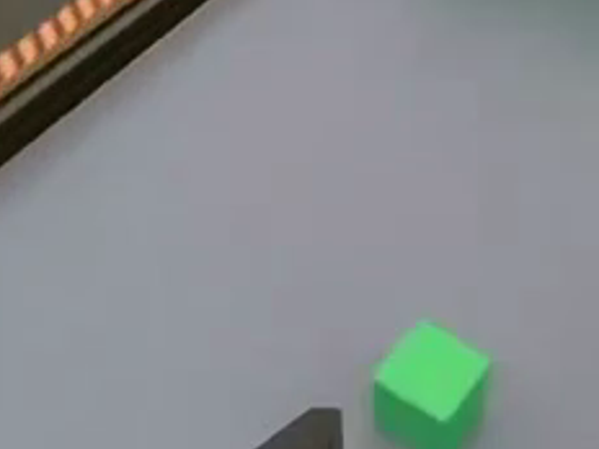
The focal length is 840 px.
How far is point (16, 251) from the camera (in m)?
0.347
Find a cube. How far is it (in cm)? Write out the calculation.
Position in the image: (429, 390)
Endpoints: (398, 440), (461, 340)
Size in the image = √((461 - 398)² + (440 - 340)²) = 118 px
Physical size ≈ 4.1 cm
Depth = focal length × physical size / size in the image = 840 × 4.1 / 118 = 29.2 cm
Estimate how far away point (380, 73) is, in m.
0.423
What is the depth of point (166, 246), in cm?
34.9
